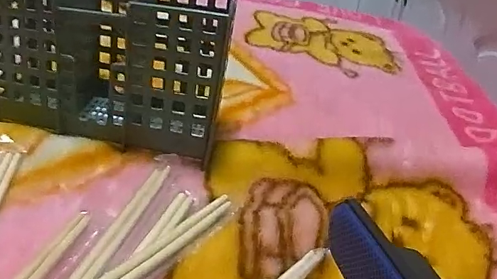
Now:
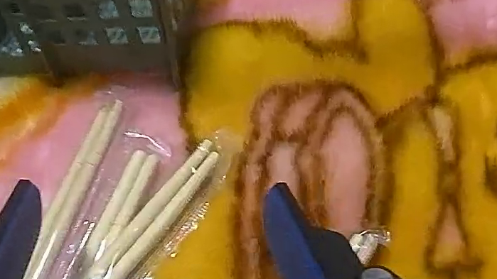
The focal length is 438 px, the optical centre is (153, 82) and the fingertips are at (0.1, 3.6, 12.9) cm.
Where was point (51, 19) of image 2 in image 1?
[140, 105]
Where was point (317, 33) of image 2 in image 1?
[296, 153]
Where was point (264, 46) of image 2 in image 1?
[263, 154]
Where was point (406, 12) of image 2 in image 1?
[351, 150]
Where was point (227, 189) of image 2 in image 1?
[235, 221]
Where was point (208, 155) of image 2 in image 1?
[225, 202]
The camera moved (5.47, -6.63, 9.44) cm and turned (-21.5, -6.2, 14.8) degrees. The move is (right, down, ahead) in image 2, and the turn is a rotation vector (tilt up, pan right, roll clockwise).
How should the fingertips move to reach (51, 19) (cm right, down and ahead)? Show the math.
Match in image 1: (140, 105)
Lens distortion: small
With the camera's turn undone = (140, 105) rotated by (21.5, 6.2, -14.8) degrees = (173, -67)
Parallax in x = 173 − 51 = 122 px
Pixels from centre = 173 − 153 = 20 px
Depth = (focal length × move right − pixels from centre × move ahead) ÷ parallax = (438 × 5.47 − 20 × 9.44) ÷ 122 = (2395.86 − 188.8) ÷ 122 = 2207.06 ÷ 122 = 18.1 cm
Right of the camera = (x − centre x) × depth ÷ focal length = (51 − 153) × 18.1 ÷ 438 = -4.2 cm
Down from the camera = (y − centre y) × depth ÷ focal length = (19 − 82) × 18.1 ÷ 438 = -2.6 cm
From the fingertips = (right, down, depth) − fingertips = (-4.2, -2.6, 18.1) − (0.1, 3.6, 12.9) = (-4.3, -6.2, 5.2) cm
Between the fingers? no
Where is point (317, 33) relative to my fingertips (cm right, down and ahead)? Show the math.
Match in image 1: (296, 153)
Lens distortion: small
With the camera's turn undone = (296, 153) rotated by (21.5, 6.2, -14.8) degrees = (348, -61)
Parallax in y = -61 − 33 = -94 px
Pixels from centre = -61 − 82 = -143 px
Depth = (focal length × move down − pixels from centre × move ahead) ÷ parallax = (438 × (-6.63) − (-143) × 9.44) ÷ (-94) = (-2903.94 − (-1349.92)) ÷ (-94) = -1554.02 ÷ (-94) = 16.5 cm
Right of the camera ≈ 6.5 cm
Down from the camera ≈ -2.0 cm
From the fingertips = (right, down, depth) − fingertips = (6.5, -2.0, 16.5) − (0.1, 3.6, 12.9) = (6.4, -5.6, 3.6) cm
Between the fingers? no
